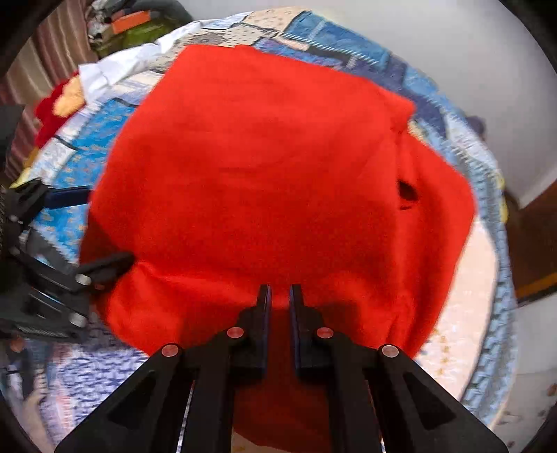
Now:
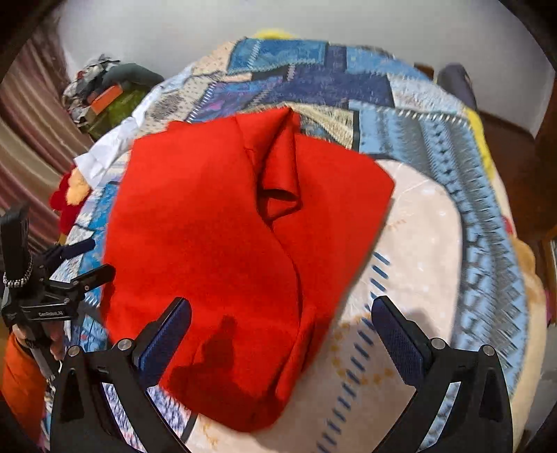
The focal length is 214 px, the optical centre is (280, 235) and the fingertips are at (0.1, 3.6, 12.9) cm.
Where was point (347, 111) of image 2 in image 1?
[418, 126]
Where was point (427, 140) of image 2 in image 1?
[472, 184]
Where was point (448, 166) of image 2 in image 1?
[485, 212]
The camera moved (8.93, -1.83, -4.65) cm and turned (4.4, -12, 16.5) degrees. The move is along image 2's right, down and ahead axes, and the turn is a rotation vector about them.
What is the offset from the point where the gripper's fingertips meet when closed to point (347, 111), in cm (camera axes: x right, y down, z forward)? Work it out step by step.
Same point in image 1: (418, 126)
Lens distortion: too large to triangulate
Estimated depth ≈ 22.8 cm
Right of the camera ≈ 8.4 cm
Down from the camera ≈ -15.6 cm
From the fingertips = (right, down, depth) - fingertips = (8.4, -15.6, 22.8) - (0.1, 3.6, 12.9) = (8.3, -19.2, 9.9) cm
Between the fingers? no
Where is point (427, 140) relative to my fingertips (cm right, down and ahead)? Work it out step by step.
Same point in image 1: (472, 184)
Lens distortion: too large to triangulate
Estimated depth ≈ 19.3 cm
Right of the camera ≈ 17.6 cm
Down from the camera ≈ -11.3 cm
From the fingertips = (right, down, depth) - fingertips = (17.6, -11.3, 19.3) - (0.1, 3.6, 12.9) = (17.5, -14.9, 6.4) cm
Between the fingers? no
